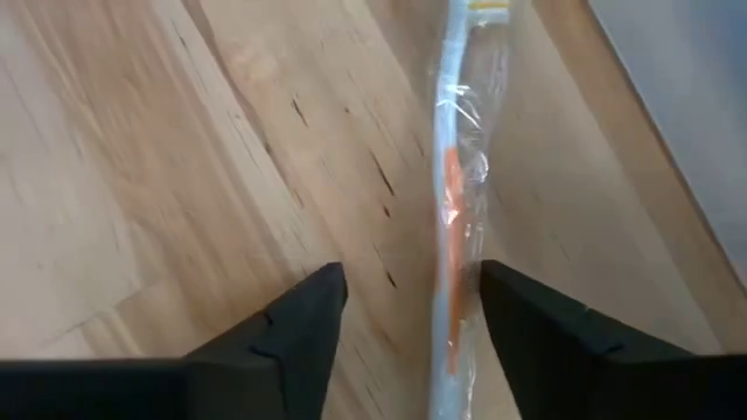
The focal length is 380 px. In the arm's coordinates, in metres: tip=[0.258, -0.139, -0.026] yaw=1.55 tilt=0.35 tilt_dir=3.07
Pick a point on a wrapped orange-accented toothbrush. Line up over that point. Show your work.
Wrapped orange-accented toothbrush: pixel (453, 222)
Spot straight below the gripper: (417, 273)
Error right in the image ~ 0.008 m
Error up in the image ~ 0.016 m
Image right, in the arm's axes = (cos(yaw), sin(yaw)) = (cos(1.55), sin(1.55)) = (0.021, 1.000)
Image up, in the arm's axes = (-sin(yaw), cos(yaw)) = (-1.000, 0.021)
Move = error right * image right + error up * image up = 0.008 * (0.021, 1.000) + 0.016 * (-1.000, 0.021) = (-0.016, 0.008) m
New position = tip + move = (0.258, -0.139) + (-0.016, 0.008) = (0.242, -0.131) m
Distance to move = sqrt((-0.016)**2 + 0.008**2) = 0.018 m
Already lined up (within 0.02 m)? 0.018 < 0.02, so yes
